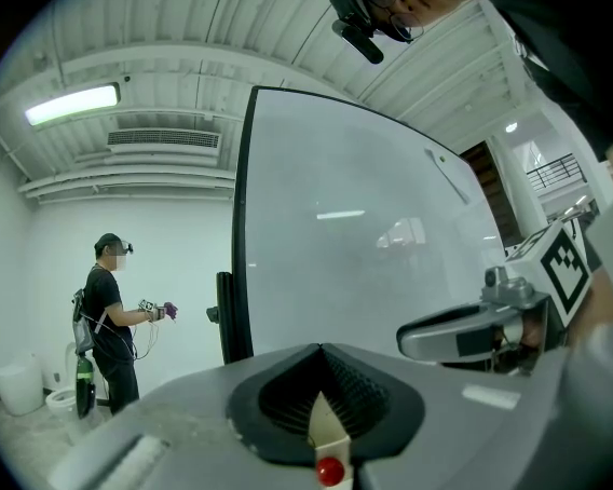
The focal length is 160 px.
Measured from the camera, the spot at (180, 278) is 1394 mm away.
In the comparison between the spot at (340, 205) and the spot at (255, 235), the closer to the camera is the spot at (255, 235).
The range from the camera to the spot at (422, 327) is 114 mm.
